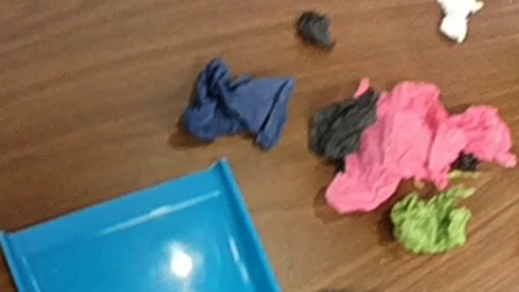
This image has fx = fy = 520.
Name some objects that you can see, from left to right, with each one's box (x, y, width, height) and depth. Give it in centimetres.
navy blue cloth: [183, 57, 112, 92], 28.7 cm
dark gray cloth: [295, 11, 39, 39], 32.6 cm
dark gray cloth: [309, 90, 70, 72], 30.3 cm
pink cloth: [326, 82, 190, 131], 29.2 cm
green cloth: [390, 186, 85, 67], 29.8 cm
dark gray cloth: [451, 152, 29, 20], 32.8 cm

